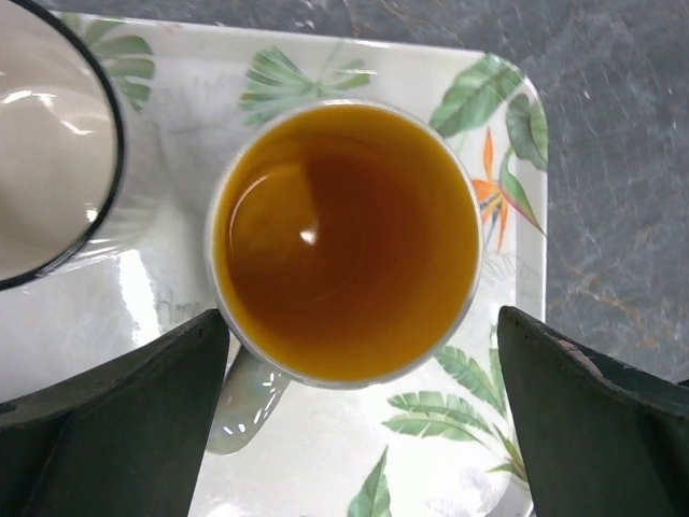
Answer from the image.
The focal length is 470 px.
gripper tip distance to the leaf-print tray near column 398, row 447 (inches) = 7
